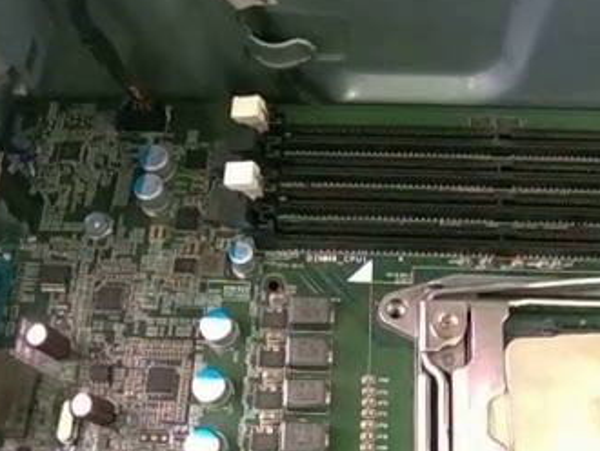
What's the camera's distance to the motherboard near (139, 386)? Measure in cm.
18.3 centimeters.
The spot at (195, 71) — depth? Measure in cm.
20.4 centimeters.
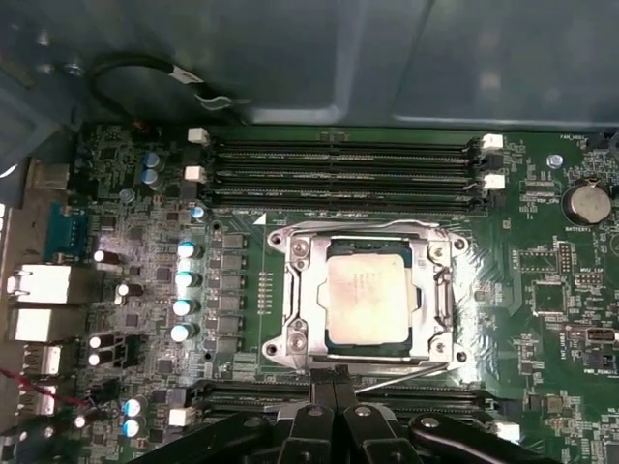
What's the camera's distance to the coin battery near (587, 202)? Measure in cm.
19.3 centimeters.
The cpu cover near (295, 291) — depth? Measure in cm.
19.0 centimeters.
